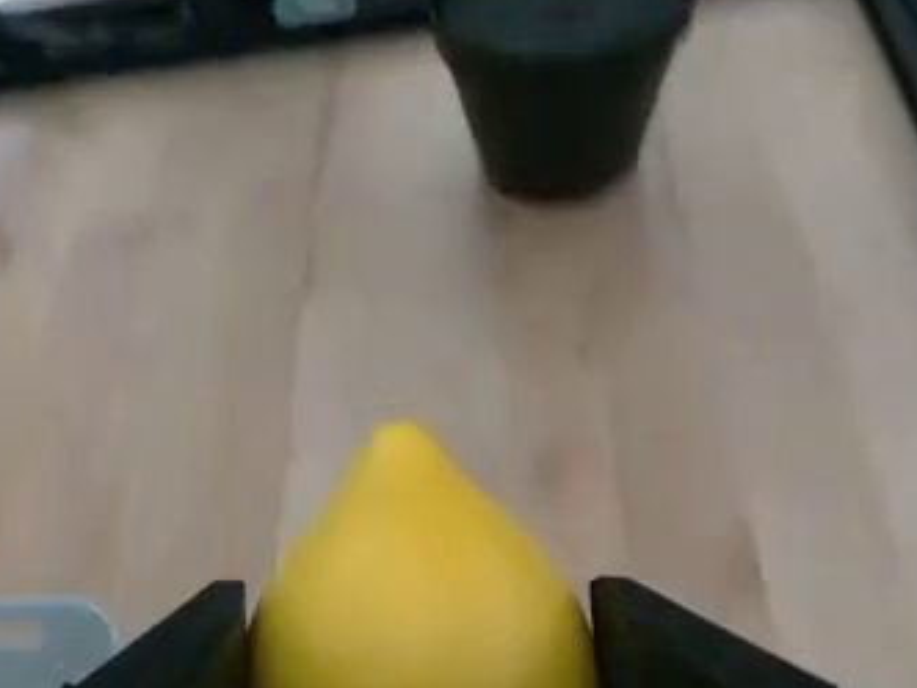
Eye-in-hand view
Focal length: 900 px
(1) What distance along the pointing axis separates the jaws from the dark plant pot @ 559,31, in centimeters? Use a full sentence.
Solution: The remaining forward travel before the fingers are even with the dark plant pot @ 559,31 is 32.5 cm.
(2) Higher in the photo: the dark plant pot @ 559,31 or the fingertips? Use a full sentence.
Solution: The dark plant pot @ 559,31 is higher in the photo.
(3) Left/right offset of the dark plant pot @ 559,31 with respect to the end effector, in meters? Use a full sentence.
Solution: With respect to the gripper tips, the lateral displacement of the dark plant pot @ 559,31 is 0.085 m to the right.
